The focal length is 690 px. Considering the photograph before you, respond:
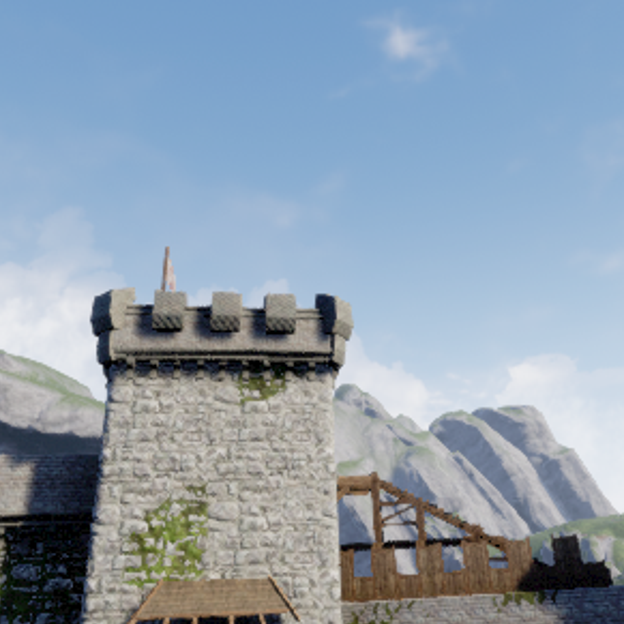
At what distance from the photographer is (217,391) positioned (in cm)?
3115

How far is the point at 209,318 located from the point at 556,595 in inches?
755

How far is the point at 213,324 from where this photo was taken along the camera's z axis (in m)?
31.6

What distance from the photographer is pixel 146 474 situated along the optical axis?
29.3 m

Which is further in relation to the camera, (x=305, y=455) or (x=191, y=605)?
(x=305, y=455)

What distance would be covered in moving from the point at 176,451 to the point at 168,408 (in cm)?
192

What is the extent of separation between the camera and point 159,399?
101 feet

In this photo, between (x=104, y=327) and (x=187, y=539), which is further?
(x=104, y=327)

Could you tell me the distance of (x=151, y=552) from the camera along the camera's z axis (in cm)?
2808

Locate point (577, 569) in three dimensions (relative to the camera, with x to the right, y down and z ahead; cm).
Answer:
(1161, 1119, 2996)

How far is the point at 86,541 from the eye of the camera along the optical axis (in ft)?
101

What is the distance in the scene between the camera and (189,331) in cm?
3168

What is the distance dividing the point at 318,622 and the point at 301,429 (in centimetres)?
763

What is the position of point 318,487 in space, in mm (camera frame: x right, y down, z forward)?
(357, 7525, 29885)

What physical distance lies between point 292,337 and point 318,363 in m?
1.69

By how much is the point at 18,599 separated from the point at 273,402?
12900 mm

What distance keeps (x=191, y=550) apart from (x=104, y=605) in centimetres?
364

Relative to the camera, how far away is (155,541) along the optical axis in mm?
28272

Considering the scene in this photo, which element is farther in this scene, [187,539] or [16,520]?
[16,520]

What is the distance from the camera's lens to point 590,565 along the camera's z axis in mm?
29928

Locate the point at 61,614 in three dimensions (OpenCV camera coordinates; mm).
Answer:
(-10143, 12337, 29531)
